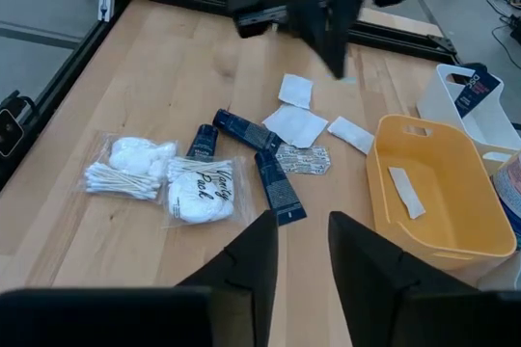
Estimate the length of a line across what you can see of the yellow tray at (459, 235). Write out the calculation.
Real size ≈ 15.5 cm
Edge pixels: (373, 203), (487, 176)
Size in pixels = √((487 − 373)² + (203 − 176)²) = 117 px
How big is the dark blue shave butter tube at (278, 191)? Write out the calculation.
Real size ≈ 10.3 cm
Edge pixels: (260, 151), (293, 221)
Size in pixels = √((293 − 260)² + (221 − 151)²) = 77 px
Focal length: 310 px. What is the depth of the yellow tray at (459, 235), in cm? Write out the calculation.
Depth = focal length × real size ÷ size in pixels = 310 × 15.5 ÷ 117 = 41.1 cm
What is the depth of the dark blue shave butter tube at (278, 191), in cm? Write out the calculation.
Depth = focal length × real size ÷ size in pixels = 310 × 10.3 ÷ 77 = 41.5 cm
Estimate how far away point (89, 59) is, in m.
0.514
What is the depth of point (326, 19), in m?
0.302
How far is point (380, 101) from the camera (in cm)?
59.3
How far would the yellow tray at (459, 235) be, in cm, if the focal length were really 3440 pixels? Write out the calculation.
Depth = focal length × real size ÷ size in pixels = 3440 × 15.5 ÷ 117 = 455.7 cm
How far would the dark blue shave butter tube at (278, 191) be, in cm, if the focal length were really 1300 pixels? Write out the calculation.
Depth = focal length × real size ÷ size in pixels = 1300 × 10.3 ÷ 77 = 173.9 cm
